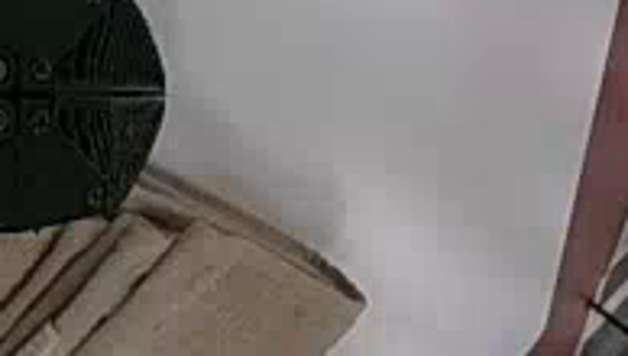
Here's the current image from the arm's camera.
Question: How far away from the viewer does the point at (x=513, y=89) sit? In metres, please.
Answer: 0.441m

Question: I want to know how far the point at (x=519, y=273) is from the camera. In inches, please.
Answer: 27.0in

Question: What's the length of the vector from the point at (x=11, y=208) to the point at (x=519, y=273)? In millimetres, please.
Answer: 600mm

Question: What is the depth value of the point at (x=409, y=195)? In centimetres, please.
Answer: 43.9cm

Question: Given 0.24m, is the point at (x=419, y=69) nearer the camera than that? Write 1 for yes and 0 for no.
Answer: 0

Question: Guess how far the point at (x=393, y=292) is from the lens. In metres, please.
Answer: 0.511m

